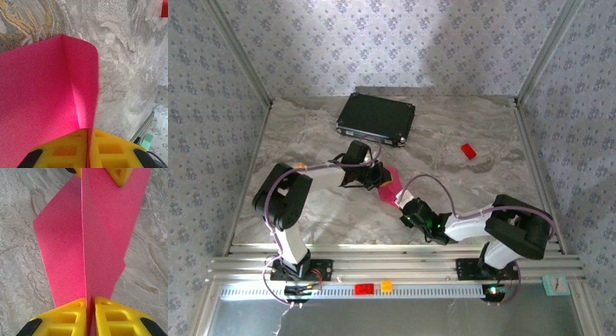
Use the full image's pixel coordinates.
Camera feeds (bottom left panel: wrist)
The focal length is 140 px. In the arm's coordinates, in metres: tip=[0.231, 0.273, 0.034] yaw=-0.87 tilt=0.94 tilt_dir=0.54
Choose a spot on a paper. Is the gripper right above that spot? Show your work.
Paper: at (99, 237)
Going straight down, the gripper lands at: (91, 303)
Gap right in the picture ≈ 0.009 m
Gap up in the picture ≈ 0.055 m
Picture right, in the arm's axes = (cos(yaw), sin(yaw)) = (cos(-0.87), sin(-0.87)) = (0.645, -0.764)
Picture up, in the arm's axes = (-sin(yaw), cos(yaw)) = (0.764, 0.645)
Move = gap right × picture right + gap up × picture up = 0.009 × (0.645, -0.764) + 0.055 × (0.764, 0.645) = (0.048, 0.029) m
Target = tip + move = (0.231, 0.273) + (0.048, 0.029) = (0.279, 0.302) m
Distance to move = √(0.048² + 0.029²) = 0.056 m
Lined up (within 0.02 m)? 0.056 ≥ 0.02, so no
